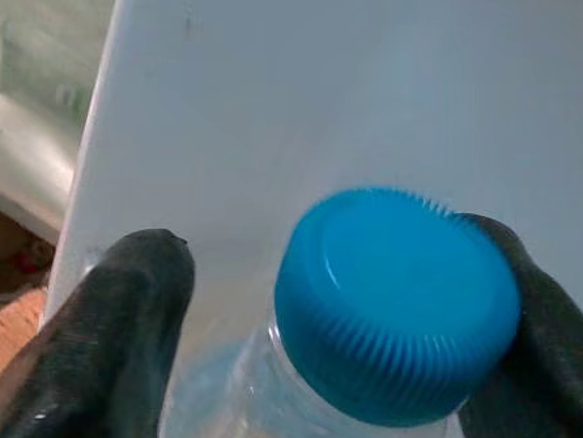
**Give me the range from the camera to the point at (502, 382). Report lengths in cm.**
7.2 centimeters

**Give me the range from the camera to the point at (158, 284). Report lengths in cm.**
7.3 centimeters

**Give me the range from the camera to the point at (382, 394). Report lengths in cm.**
6.7 centimeters

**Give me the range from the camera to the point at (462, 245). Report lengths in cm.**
7.6 centimeters

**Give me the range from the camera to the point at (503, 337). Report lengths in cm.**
6.8 centimeters

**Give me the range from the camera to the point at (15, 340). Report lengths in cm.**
38.0 centimeters

